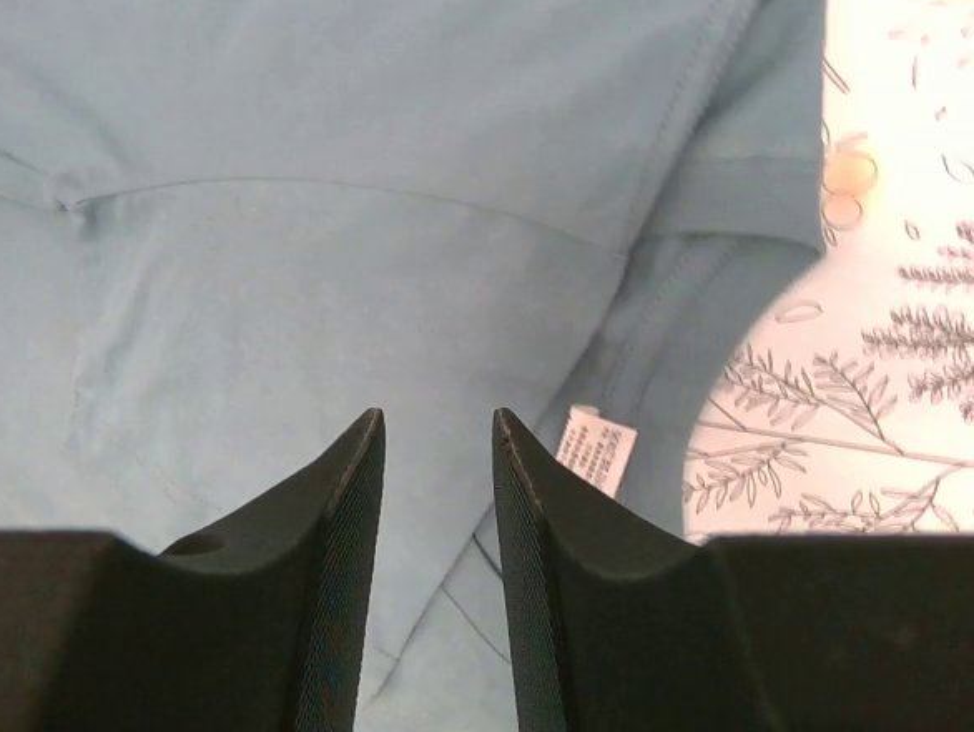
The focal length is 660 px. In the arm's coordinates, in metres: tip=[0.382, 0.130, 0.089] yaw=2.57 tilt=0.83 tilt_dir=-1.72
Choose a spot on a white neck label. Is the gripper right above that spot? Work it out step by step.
White neck label: at (595, 451)
Where the gripper would land: (532, 369)
Error right in the image ≈ 0.021 m
Error up in the image ≈ -0.026 m
Image right, in the arm's axes = (cos(yaw), sin(yaw)) = (cos(2.57), sin(2.57)) = (-0.841, 0.541)
Image up, in the arm's axes = (-sin(yaw), cos(yaw)) = (-0.541, -0.841)
Move = error right × image right + error up × image up = 0.021 × (-0.841, 0.541) + (-0.026) × (-0.541, -0.841) = (-0.004, 0.033) m
New position = tip + move = (0.382, 0.130) + (-0.004, 0.033) = (0.378, 0.163) m
Distance to move = √((-0.004)² + 0.033²) = 0.033 m
Lined up (within 0.02 m)? 0.033 ≥ 0.02, so no
